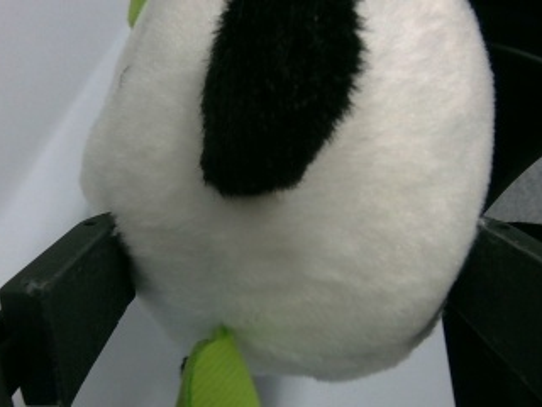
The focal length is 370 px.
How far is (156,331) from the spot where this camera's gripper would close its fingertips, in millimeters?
98

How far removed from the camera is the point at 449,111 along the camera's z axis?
71 mm

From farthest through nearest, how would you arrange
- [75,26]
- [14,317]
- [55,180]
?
[75,26], [55,180], [14,317]

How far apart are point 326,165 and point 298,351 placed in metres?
0.041

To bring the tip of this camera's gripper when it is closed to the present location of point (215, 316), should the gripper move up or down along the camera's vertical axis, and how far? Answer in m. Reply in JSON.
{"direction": "down", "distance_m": 0.018}

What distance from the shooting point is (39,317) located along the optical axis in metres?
0.061

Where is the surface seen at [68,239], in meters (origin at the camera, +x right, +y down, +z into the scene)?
(-0.044, 0.008, 0.078)

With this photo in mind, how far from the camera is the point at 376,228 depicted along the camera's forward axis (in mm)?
72

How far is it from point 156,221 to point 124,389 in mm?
113

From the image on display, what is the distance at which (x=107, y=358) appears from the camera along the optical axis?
0.161 metres

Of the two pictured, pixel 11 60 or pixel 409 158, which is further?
pixel 11 60

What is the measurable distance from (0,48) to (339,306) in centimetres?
28.9

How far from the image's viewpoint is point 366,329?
0.077 meters

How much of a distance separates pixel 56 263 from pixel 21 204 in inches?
6.03

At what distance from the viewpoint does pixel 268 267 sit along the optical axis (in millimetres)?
77

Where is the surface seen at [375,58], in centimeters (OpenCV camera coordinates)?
(1.9, -2.6, 6.6)

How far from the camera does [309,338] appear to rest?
0.078 m

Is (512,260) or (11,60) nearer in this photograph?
(512,260)

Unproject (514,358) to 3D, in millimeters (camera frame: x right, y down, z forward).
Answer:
(49, 31, 75)

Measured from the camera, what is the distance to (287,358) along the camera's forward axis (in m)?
0.080

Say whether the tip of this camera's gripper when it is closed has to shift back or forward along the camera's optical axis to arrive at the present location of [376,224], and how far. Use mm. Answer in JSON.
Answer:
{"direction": "back", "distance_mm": 42}

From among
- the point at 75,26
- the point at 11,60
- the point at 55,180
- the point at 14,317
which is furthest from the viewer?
the point at 75,26

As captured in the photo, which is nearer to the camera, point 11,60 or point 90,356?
point 90,356

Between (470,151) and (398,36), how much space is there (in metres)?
0.027

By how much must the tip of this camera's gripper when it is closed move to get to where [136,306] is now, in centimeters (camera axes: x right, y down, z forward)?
(-7.0, 4.2, 6.1)

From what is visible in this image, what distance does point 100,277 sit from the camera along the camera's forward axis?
7.9 cm

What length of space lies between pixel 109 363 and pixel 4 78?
0.642ft
